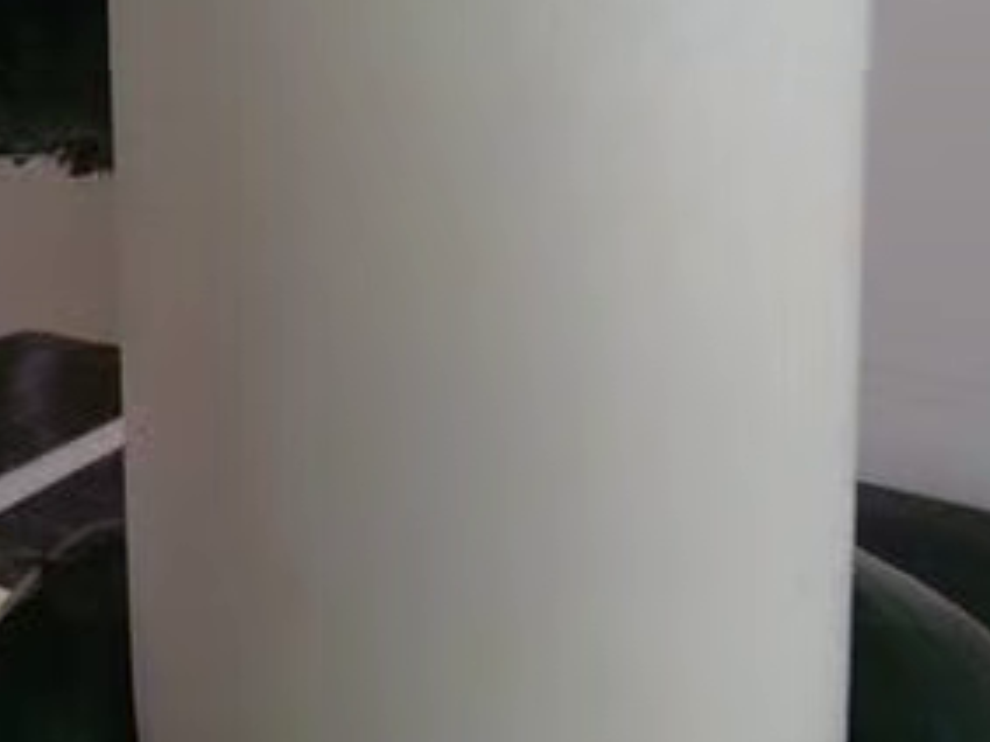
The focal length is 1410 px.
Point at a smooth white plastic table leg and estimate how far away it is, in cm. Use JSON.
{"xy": [477, 467], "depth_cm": 5.7}
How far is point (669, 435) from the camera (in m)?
0.06
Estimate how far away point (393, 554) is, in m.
0.06
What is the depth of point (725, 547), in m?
0.06
